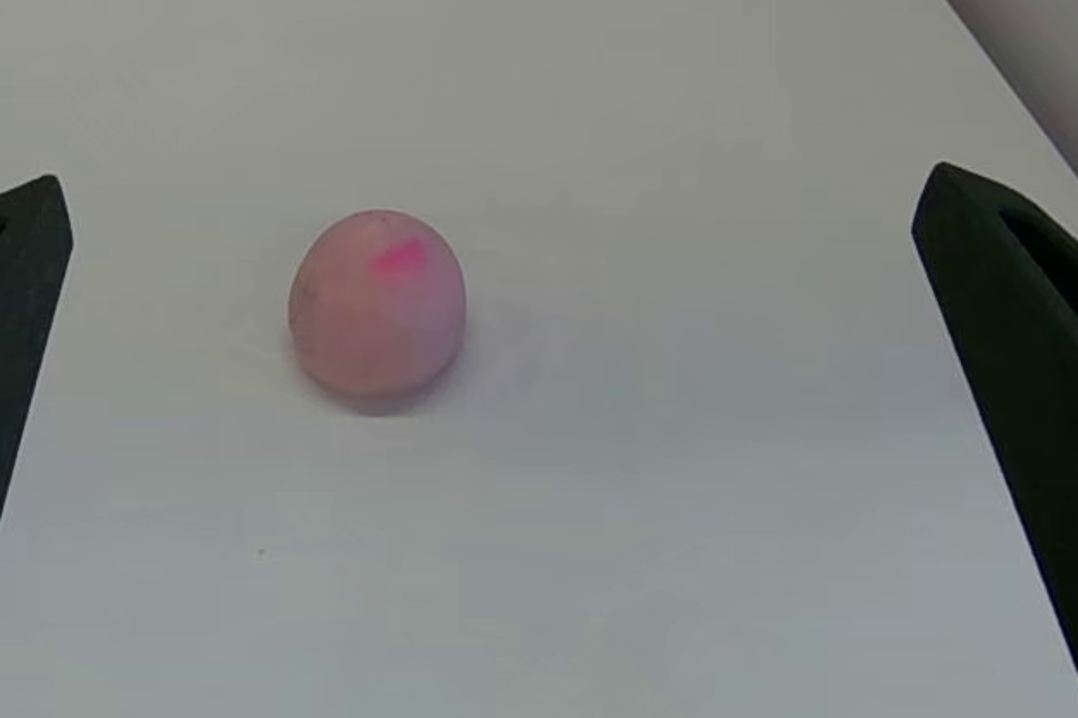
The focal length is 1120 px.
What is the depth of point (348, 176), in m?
0.462
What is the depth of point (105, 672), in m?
0.289
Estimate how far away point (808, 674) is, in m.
0.286
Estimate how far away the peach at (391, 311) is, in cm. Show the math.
True size ≈ 5.5 cm
Edges: (288, 311), (467, 311)
Size in pixels = 467 − 288 = 179 px
Depth = focal length × true size ÷ size in pixels = 1120 × 5.5 ÷ 179 = 34.4 cm
